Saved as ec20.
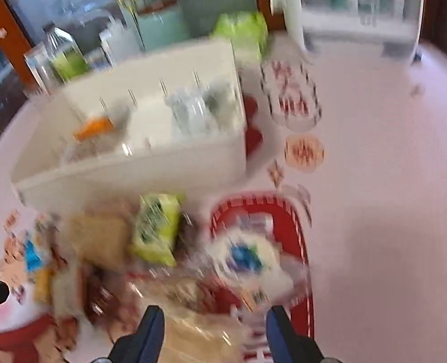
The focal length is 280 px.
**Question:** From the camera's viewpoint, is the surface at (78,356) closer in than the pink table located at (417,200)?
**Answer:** Yes.

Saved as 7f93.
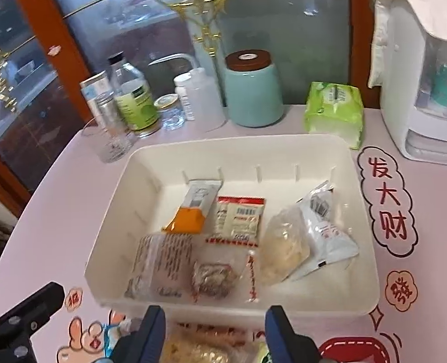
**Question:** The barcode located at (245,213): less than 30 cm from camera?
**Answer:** No.

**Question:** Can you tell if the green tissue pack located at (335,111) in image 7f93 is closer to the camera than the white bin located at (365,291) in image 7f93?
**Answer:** No.

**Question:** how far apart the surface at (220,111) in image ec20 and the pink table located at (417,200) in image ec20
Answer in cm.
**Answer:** 25.3 cm or so.

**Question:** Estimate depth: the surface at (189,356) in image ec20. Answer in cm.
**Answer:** About 16.6 cm.

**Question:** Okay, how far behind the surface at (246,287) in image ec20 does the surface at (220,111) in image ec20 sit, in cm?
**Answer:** Depth difference is 12.4 cm.

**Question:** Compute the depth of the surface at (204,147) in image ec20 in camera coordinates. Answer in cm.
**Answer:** 24.8 cm.

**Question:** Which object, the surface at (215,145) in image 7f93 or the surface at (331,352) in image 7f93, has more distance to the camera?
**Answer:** The surface at (215,145) in image 7f93, I'd say.

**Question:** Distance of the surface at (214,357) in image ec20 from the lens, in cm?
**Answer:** About 16.4 cm from the camera.

